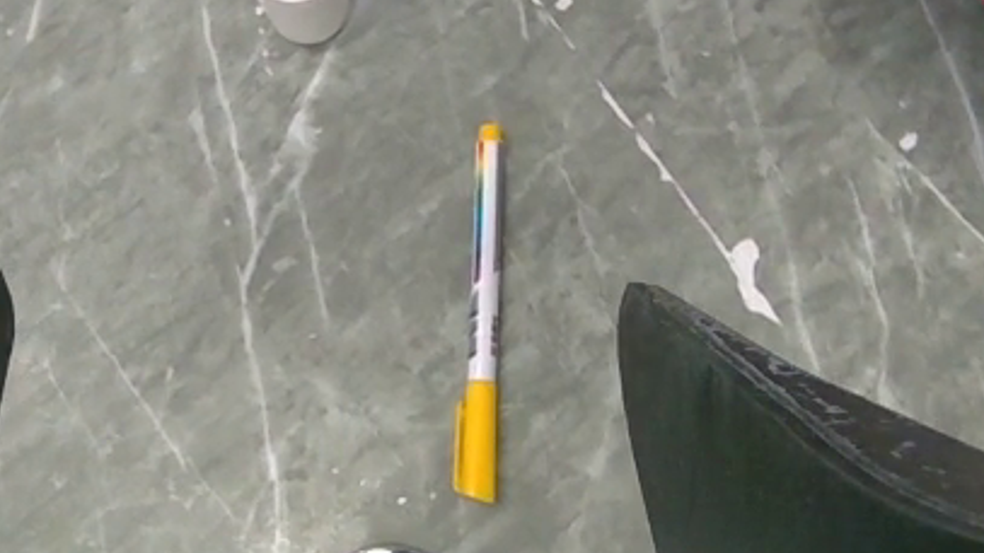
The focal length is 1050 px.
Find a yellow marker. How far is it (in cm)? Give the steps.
Location: (475, 469)
Endpoints: (474, 498), (480, 131)
Apparent span = sqrt((480 - 474)^2 + (498 - 131)^2) = 367 px
True span: about 13.7 cm
Depth = focal length * true span / apparent span = 1050 * 13.7 / 367 = 39.2 cm
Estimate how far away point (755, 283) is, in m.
0.383
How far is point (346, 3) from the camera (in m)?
0.423
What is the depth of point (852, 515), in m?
0.079
